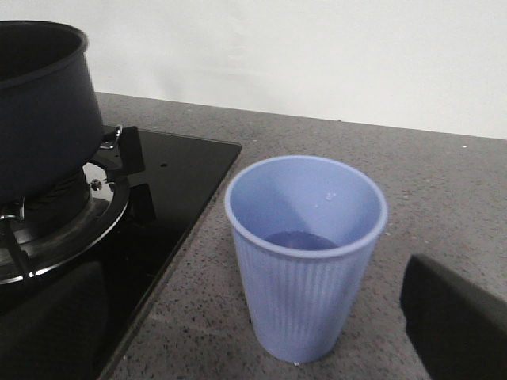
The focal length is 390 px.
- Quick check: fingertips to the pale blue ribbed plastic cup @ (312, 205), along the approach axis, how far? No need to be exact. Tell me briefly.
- About 124 millimeters, forward only.
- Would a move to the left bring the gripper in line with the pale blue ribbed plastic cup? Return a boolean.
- false
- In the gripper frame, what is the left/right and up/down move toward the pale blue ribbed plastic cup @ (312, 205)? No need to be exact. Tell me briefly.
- Go 36 millimeters right and 29 millimeters down.
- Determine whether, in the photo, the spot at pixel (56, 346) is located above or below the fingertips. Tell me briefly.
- The spot at pixel (56, 346) appears below the fingertips in the photo.
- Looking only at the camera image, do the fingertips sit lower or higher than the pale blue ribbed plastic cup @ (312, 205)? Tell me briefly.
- The fingertips are lower in the camera image.
